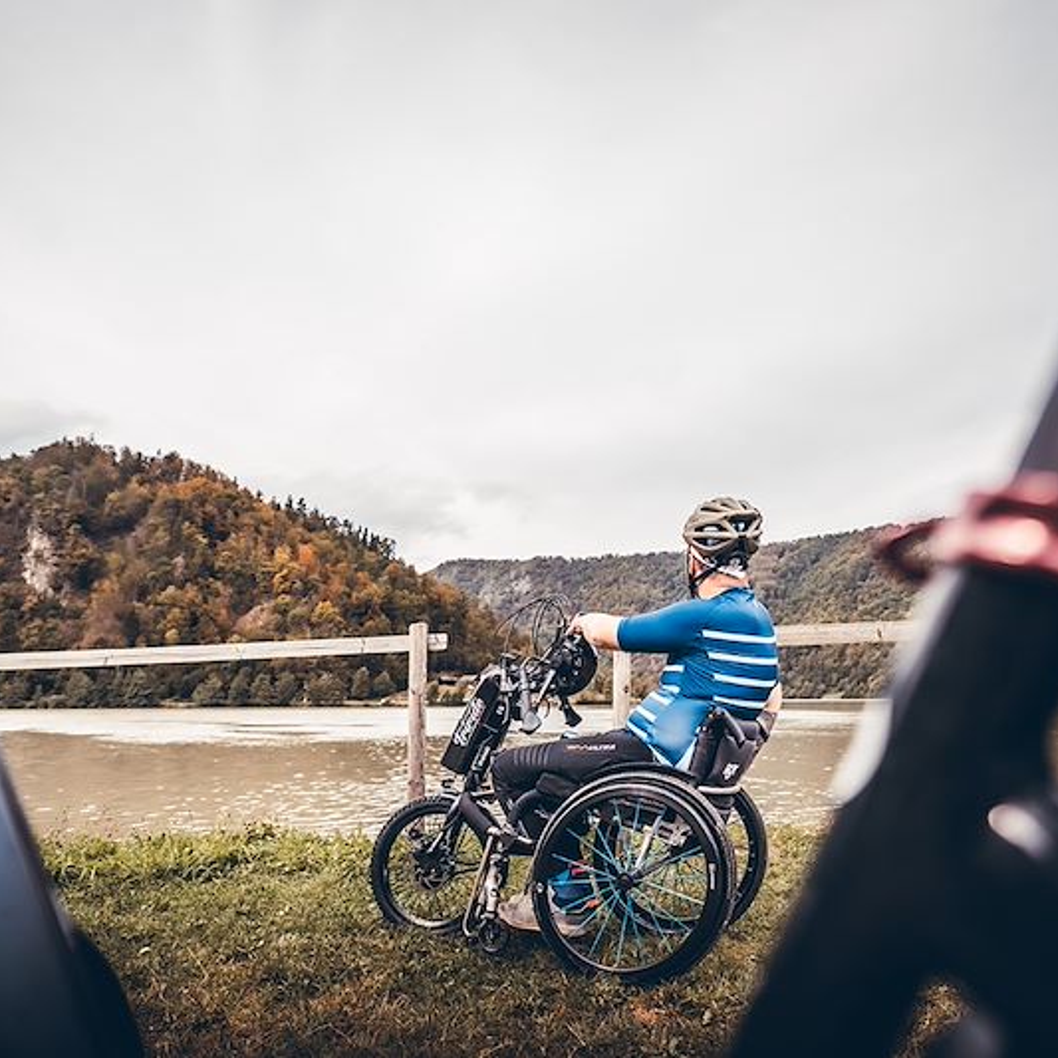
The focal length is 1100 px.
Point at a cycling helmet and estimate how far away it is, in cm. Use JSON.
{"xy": [721, 536], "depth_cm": 327.0}
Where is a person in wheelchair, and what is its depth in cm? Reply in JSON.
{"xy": [689, 675], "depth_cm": 316.9}
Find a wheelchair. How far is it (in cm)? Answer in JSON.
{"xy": [580, 838], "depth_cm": 314.3}
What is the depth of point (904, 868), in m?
0.815
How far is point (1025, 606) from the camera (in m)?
0.807
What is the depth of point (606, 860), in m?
3.079
